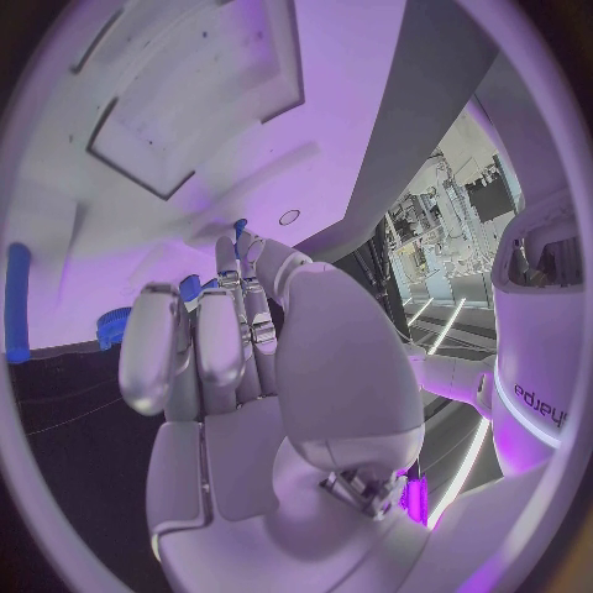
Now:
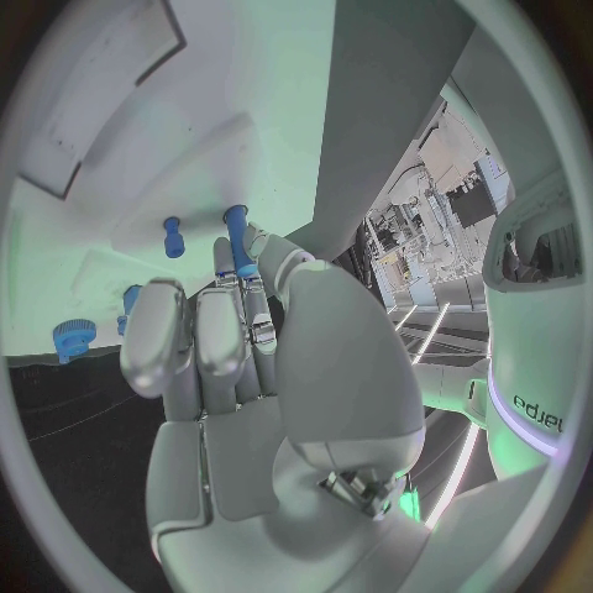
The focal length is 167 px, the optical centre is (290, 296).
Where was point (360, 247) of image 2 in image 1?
[379, 239]
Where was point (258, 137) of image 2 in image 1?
[318, 159]
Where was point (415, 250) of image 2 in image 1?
[433, 241]
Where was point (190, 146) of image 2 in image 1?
[269, 165]
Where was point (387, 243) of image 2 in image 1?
[404, 234]
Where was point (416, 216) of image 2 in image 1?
[435, 207]
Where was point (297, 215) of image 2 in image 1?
[332, 214]
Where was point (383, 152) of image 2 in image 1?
[409, 162]
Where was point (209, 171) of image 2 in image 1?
[277, 183]
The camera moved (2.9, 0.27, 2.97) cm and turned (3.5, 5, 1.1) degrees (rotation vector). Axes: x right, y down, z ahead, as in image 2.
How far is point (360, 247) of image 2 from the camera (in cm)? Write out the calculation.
Match in image 1: (379, 239)
Lens distortion: too large to triangulate
Estimated depth ≈ 62.0 cm
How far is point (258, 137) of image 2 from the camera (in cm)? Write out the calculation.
Match in image 1: (318, 159)
Lens distortion: too large to triangulate
Estimated depth ≈ 8.3 cm
